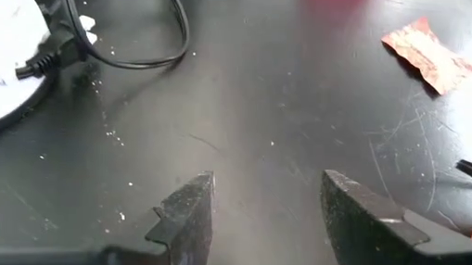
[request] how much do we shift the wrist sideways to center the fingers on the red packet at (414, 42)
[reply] 7 in right
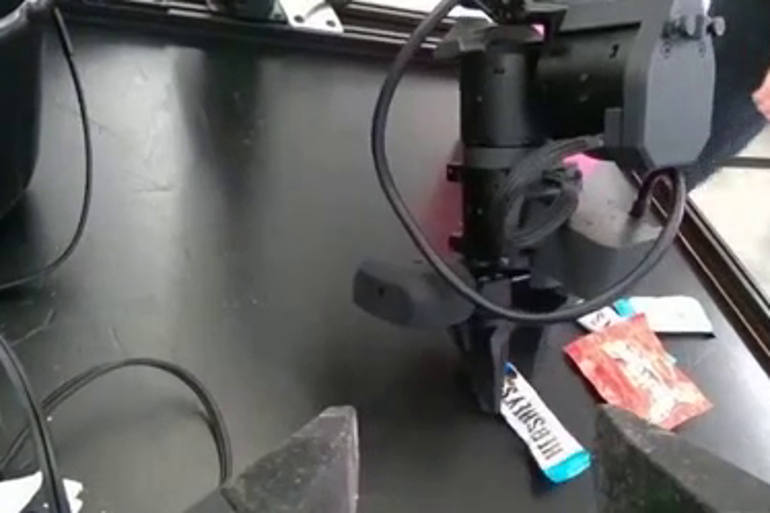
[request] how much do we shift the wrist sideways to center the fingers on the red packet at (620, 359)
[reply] 5 in right
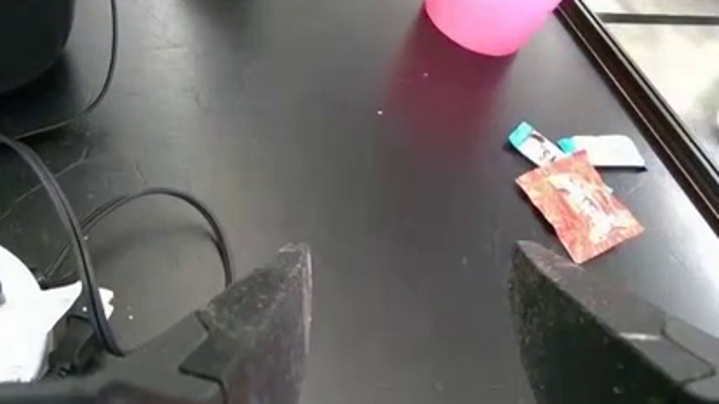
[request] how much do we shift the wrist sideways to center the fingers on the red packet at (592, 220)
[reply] 7 in right
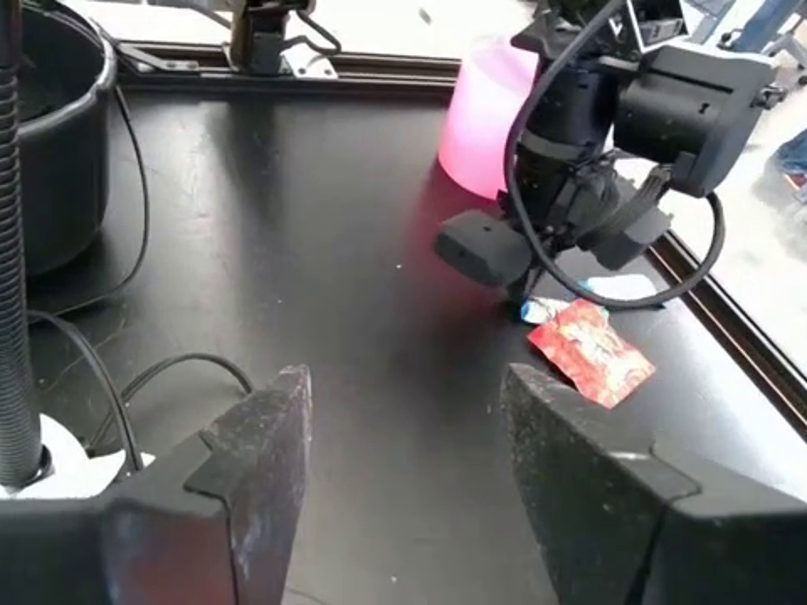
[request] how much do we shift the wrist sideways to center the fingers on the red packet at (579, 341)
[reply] 7 in right
